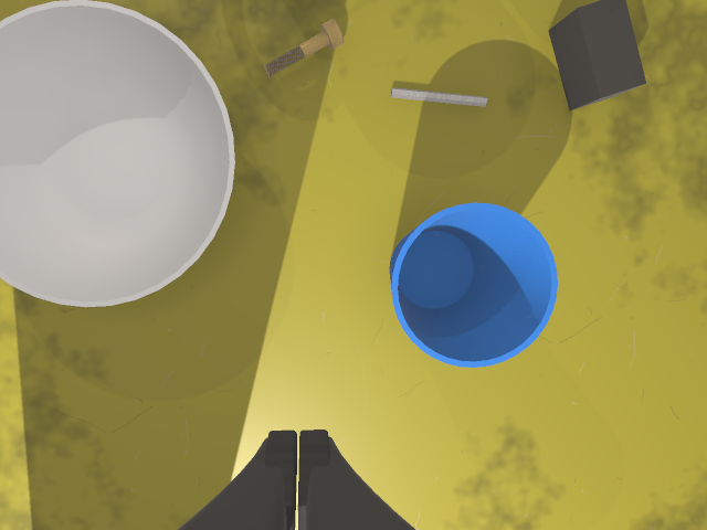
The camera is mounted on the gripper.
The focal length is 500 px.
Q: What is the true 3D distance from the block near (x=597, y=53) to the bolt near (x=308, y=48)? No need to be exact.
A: The distance is about 6 inches.
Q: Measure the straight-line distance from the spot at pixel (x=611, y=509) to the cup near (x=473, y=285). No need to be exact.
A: Just about 7 inches.
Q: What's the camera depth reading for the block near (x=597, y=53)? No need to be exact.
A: Around 11 inches.
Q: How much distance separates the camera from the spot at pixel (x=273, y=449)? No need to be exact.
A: Looks like 4 inches.
